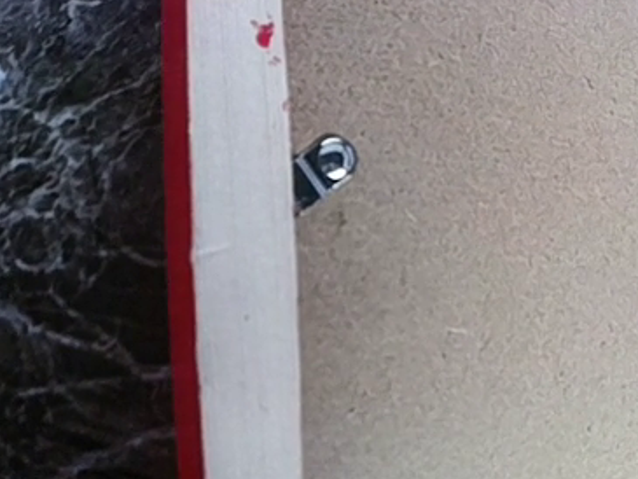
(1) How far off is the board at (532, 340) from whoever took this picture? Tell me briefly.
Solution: The board at (532, 340) is at a depth of 12.4 cm.
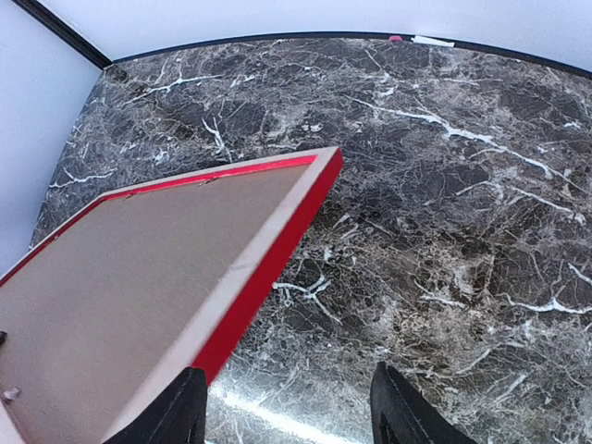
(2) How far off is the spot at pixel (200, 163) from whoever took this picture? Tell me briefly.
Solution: The spot at pixel (200, 163) is at a depth of 45.0 cm.
